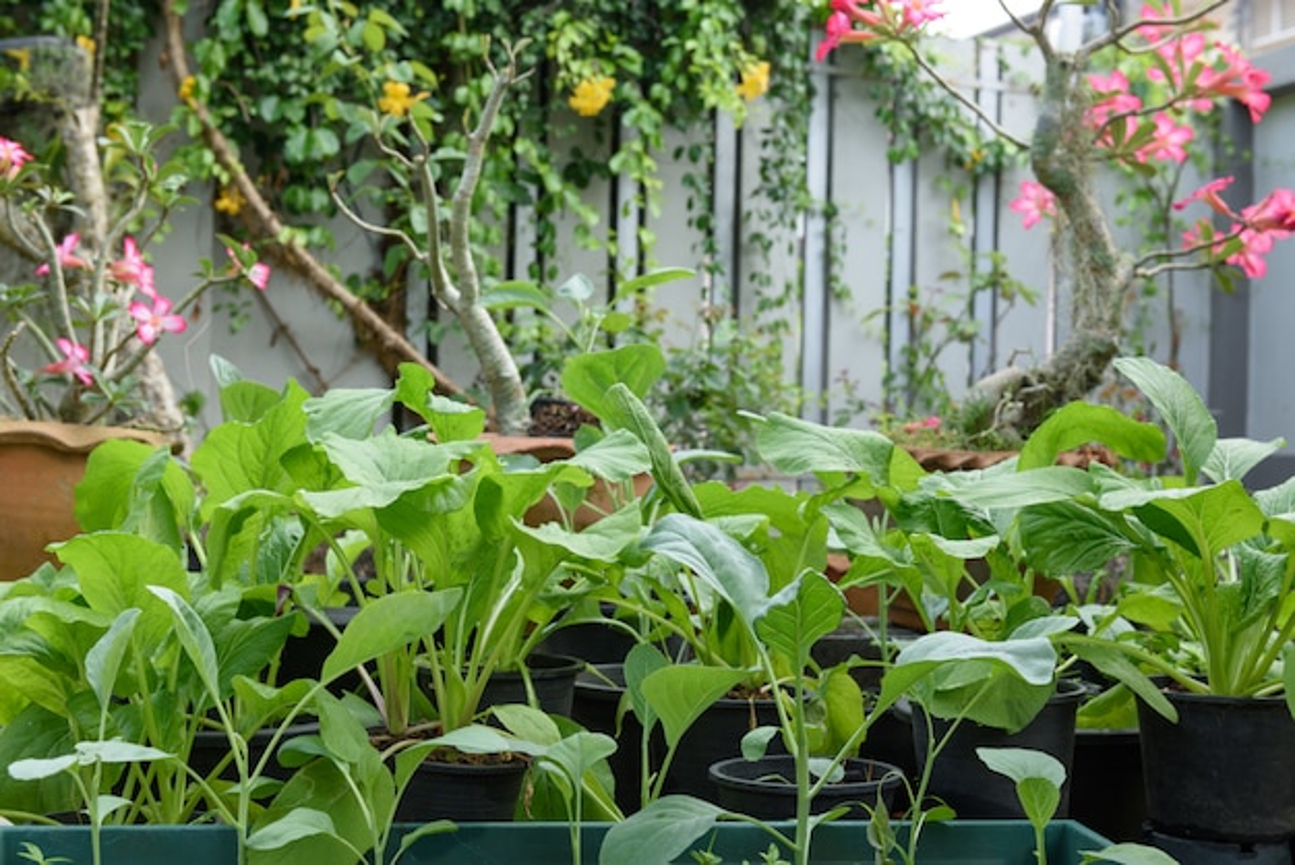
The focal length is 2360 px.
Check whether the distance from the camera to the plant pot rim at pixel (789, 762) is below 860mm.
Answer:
No
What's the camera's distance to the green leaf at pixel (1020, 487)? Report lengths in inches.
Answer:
75.4in
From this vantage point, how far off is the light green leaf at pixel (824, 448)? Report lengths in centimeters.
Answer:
204.9cm
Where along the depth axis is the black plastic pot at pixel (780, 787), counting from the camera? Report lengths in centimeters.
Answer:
184.4cm
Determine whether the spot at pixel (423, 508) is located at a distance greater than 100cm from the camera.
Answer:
Yes
